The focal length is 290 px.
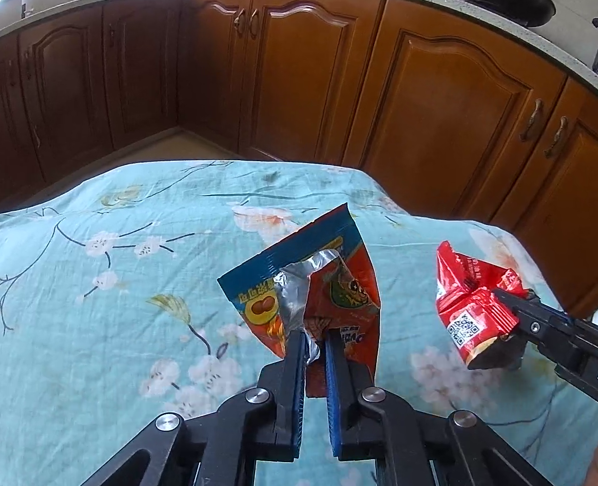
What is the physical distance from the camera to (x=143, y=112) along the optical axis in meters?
1.100

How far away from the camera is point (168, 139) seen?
48.68 inches

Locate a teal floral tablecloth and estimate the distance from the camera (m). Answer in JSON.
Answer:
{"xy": [71, 281], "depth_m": 0.157}

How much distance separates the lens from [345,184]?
0.390m

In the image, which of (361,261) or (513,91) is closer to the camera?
(361,261)

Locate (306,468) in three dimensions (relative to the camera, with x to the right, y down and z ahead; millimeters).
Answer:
(2, 101, 106)

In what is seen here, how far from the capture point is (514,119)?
48.8 cm

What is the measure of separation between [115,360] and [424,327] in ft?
0.603

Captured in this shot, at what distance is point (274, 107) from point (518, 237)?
2.700ft

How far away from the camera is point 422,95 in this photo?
23.98 inches

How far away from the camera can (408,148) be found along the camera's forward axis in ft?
2.311

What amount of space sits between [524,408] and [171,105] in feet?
4.925

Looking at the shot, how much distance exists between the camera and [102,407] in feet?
0.354

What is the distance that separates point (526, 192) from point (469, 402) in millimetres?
640

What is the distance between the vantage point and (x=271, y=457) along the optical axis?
57mm

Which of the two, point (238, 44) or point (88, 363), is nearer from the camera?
point (88, 363)

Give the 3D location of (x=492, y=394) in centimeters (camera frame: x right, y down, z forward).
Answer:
(12.0, 9.2, 13.8)
